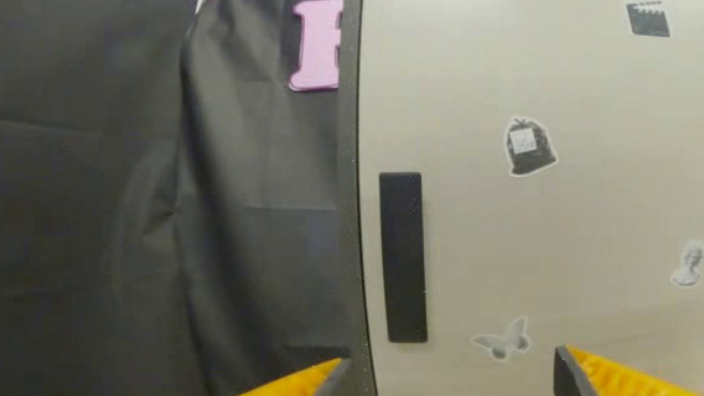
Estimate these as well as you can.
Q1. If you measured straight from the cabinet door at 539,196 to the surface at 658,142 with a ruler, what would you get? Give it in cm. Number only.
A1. 12.7

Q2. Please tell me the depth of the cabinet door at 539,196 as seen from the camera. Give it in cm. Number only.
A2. 29.2

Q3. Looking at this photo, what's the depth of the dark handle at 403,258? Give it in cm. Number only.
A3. 31.1

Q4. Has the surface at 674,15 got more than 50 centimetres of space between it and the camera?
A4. No

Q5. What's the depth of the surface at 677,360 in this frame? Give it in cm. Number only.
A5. 27.2

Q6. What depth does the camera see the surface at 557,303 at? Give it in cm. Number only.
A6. 29.6

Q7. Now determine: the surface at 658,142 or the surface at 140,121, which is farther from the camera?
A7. surface at 140,121

